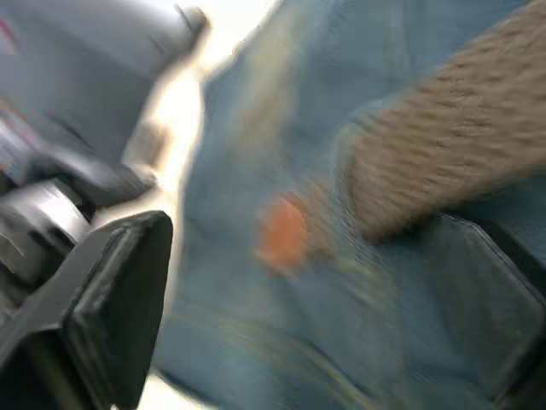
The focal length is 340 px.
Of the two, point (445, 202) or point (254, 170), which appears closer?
point (445, 202)

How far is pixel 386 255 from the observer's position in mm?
103

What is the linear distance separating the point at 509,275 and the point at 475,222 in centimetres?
1.6

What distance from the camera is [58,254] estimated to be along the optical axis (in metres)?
0.172

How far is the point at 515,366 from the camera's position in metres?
0.061

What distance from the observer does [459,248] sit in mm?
76

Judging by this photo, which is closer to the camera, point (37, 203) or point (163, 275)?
point (163, 275)

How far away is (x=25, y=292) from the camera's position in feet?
0.529

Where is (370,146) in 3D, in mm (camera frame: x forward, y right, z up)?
(101, 29, 17)

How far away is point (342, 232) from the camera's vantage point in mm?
114

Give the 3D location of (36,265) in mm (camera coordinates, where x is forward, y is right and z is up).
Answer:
(167, -122, -32)

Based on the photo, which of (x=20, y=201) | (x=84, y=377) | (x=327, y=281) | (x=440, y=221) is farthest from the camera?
(x=20, y=201)

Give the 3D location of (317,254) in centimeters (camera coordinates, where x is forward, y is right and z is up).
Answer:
(12.0, 1.5, -1.9)

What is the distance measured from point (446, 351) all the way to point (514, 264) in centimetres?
3.3

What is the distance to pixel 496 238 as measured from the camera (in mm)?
69

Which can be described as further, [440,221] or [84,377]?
[440,221]

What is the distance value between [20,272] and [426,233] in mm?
186

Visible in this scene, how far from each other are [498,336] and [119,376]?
0.073 meters

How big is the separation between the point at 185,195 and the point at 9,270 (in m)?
0.139

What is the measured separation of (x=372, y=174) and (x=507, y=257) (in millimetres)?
44

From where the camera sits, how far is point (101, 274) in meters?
0.062

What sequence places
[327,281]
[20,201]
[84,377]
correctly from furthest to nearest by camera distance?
[20,201] > [327,281] > [84,377]

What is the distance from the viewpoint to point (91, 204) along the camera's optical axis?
0.632 ft
